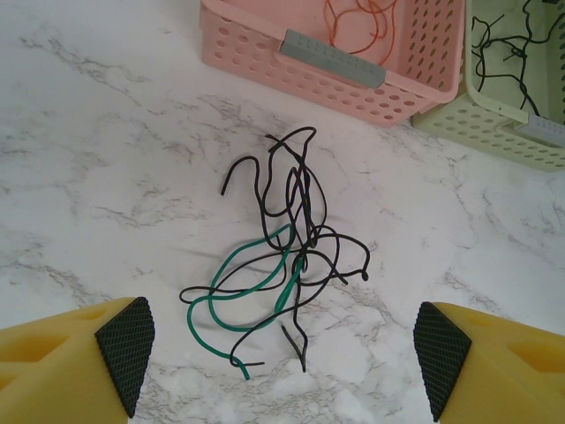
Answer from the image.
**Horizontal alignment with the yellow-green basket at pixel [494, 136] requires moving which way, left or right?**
right

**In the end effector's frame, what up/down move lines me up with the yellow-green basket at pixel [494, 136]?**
down 1.0 inches

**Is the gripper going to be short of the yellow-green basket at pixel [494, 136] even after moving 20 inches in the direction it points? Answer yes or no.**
no

